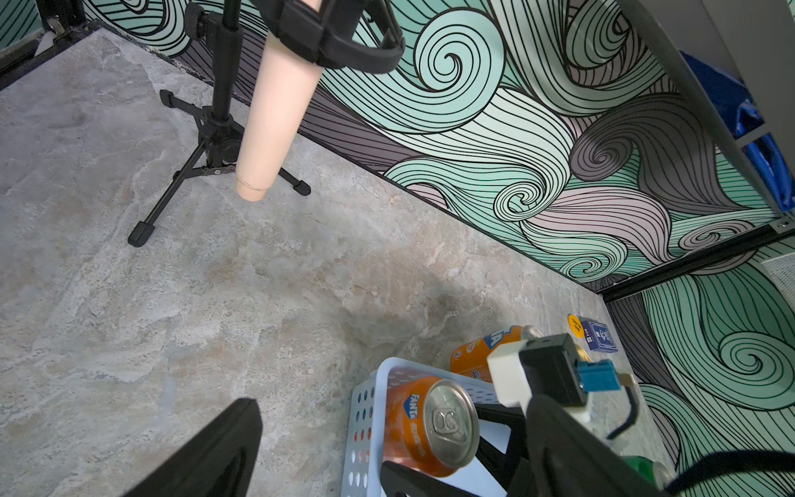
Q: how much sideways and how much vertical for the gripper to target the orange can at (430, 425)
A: 1.0 in to the right, 4.1 in down
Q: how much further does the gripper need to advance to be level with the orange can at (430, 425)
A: about 2.4 in
